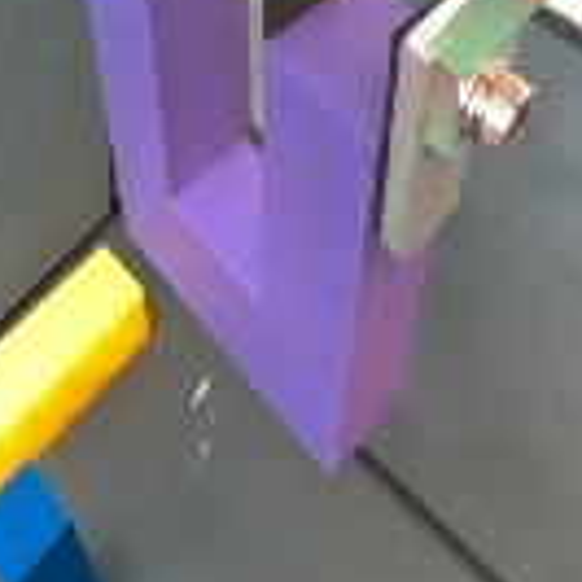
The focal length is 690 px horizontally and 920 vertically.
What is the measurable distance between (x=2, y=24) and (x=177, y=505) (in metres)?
0.245

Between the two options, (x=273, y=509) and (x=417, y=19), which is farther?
(x=273, y=509)

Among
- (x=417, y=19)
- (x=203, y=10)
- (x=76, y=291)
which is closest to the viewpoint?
(x=417, y=19)

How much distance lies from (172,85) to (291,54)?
61 mm

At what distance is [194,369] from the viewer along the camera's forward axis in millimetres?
424

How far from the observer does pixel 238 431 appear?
406 mm

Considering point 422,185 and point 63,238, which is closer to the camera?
point 422,185

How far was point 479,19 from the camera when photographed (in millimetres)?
116

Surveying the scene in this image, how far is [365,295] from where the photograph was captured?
163mm

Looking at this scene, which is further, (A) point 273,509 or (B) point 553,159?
(A) point 273,509

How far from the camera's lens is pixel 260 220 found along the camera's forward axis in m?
0.214

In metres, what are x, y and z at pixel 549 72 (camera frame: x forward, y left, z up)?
(0.345, -0.132, 0.084)

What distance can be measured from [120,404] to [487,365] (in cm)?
21.3

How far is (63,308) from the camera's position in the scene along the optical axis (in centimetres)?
39.6

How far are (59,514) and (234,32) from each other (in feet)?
0.531

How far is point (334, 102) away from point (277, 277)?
55mm

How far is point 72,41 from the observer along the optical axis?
45.1 centimetres

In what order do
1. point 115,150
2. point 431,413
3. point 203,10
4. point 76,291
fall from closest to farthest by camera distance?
point 203,10 → point 115,150 → point 431,413 → point 76,291

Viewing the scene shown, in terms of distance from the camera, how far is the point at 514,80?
117 mm

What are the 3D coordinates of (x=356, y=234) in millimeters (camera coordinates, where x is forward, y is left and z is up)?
(148, -14, 9)

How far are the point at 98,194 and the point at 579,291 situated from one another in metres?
0.307

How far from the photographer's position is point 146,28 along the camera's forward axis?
17.9 cm

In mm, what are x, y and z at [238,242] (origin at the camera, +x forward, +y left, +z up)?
(209, 16, 11)
